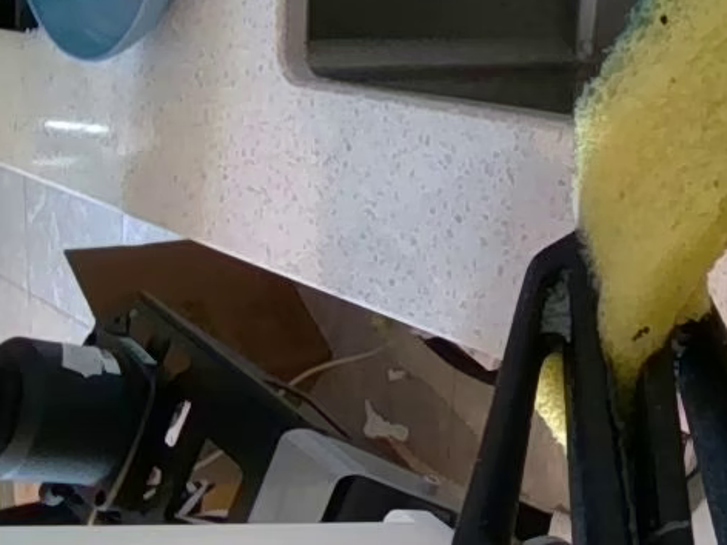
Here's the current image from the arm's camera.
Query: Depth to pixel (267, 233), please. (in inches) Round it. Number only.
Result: 21
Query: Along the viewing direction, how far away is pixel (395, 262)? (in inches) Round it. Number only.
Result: 18
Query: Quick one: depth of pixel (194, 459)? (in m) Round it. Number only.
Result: 0.62
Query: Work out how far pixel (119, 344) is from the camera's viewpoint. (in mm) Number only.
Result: 663
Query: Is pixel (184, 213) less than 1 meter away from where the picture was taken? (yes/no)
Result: Yes
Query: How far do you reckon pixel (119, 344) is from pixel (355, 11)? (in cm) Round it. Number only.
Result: 27
